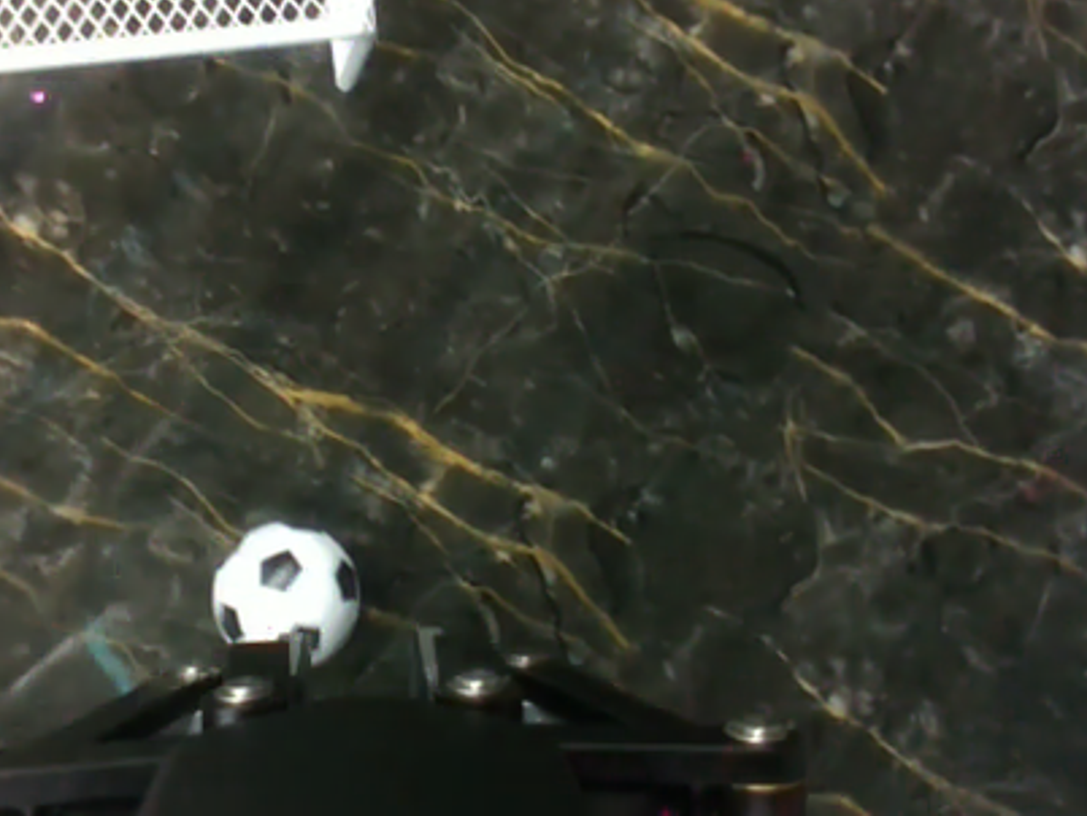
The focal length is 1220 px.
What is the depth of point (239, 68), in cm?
32.4
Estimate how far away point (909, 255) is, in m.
0.347
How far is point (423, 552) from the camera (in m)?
0.326
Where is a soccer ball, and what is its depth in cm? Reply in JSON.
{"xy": [287, 574], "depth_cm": 29.3}
